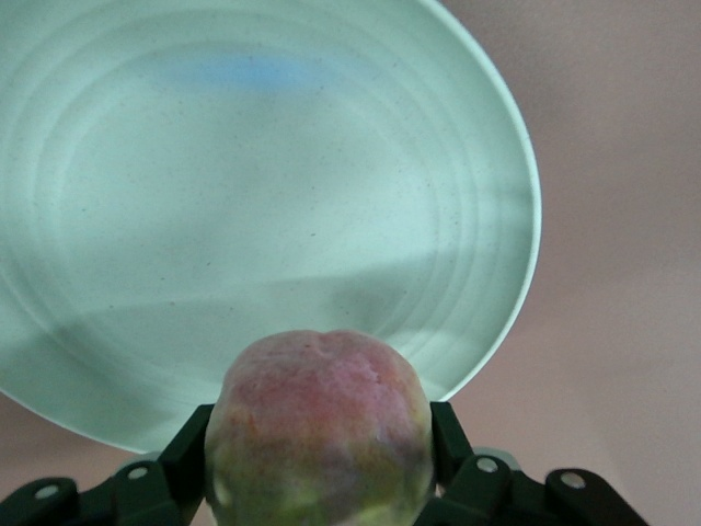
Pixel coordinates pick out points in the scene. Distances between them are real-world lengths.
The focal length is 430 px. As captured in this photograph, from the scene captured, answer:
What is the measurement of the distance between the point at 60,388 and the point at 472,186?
0.649 ft

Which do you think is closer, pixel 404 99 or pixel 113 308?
pixel 404 99

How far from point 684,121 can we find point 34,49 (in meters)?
0.227

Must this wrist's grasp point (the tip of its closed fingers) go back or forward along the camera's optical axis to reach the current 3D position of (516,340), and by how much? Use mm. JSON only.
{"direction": "forward", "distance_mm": 56}

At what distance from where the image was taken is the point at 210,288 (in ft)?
0.594

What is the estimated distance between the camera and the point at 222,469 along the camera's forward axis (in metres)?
0.115

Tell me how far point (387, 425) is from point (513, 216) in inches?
3.59

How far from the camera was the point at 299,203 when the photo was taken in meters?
0.164

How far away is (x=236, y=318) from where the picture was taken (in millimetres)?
190

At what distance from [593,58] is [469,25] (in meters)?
0.047

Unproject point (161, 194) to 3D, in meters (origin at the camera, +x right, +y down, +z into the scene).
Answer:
(-0.071, -0.026, 0.157)

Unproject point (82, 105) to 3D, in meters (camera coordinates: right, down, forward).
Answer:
(-0.089, -0.052, 0.138)

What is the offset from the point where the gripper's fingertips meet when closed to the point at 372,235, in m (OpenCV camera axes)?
(0.019, -0.072, 0.010)

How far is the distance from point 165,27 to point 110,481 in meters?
0.130

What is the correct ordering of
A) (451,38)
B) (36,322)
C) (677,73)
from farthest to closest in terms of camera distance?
1. (36,322)
2. (677,73)
3. (451,38)

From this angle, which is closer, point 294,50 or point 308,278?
point 294,50

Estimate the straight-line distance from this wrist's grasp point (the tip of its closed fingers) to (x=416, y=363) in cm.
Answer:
5.8

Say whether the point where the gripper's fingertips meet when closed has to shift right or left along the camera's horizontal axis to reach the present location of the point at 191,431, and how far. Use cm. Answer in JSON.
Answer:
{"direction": "left", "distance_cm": 4.1}

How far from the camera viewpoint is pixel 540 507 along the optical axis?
0.100 m

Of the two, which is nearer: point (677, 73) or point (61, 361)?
point (677, 73)

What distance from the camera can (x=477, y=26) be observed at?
139 mm

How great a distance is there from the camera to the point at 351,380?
0.127 meters

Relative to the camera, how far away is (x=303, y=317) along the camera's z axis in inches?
7.62

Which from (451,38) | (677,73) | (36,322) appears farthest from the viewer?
(36,322)

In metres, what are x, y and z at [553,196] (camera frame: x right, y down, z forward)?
(0.083, -0.028, 0.176)

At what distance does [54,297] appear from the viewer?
17.4 centimetres

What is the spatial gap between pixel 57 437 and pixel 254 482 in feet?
0.605
